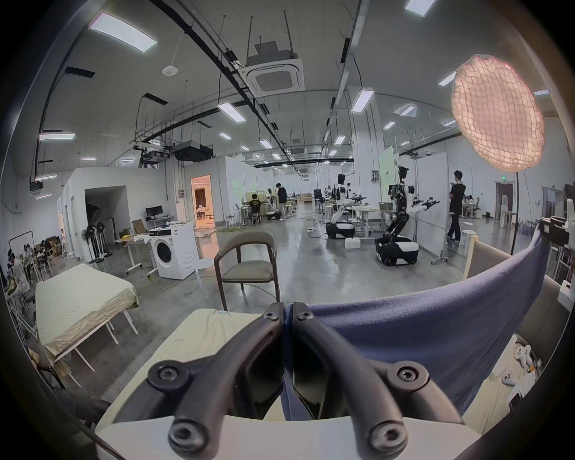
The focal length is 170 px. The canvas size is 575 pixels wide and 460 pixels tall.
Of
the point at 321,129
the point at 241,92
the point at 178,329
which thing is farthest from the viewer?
the point at 321,129

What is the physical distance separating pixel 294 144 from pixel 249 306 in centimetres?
841.0

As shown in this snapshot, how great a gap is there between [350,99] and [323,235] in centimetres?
522.8

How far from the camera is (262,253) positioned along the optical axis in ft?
11.82

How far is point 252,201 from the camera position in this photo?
666.1cm

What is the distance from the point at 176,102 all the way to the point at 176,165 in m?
2.88

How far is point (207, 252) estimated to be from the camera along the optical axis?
12.161 ft

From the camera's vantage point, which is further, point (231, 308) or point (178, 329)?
point (231, 308)

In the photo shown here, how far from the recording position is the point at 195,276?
8.075 feet

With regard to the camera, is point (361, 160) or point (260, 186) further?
point (260, 186)

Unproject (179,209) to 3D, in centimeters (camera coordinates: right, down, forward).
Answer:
(-490.0, -95.5, 662.8)

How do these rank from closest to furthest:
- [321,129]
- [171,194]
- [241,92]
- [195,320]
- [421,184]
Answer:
[195,320], [421,184], [241,92], [171,194], [321,129]

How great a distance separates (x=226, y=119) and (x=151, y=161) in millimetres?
3882

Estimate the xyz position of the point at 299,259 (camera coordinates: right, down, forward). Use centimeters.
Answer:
(20.1, 53.4, 303.8)

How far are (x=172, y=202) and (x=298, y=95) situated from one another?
271.99 inches

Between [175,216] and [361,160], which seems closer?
[361,160]

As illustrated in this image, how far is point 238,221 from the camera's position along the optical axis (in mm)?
7168

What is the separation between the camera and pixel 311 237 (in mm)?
4435

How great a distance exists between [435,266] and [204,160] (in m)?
8.57

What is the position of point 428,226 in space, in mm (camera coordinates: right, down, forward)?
(2624, -76, 2476)

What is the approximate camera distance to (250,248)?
398.3 centimetres

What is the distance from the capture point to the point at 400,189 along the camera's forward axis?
2.16m

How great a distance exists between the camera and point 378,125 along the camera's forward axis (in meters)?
4.78
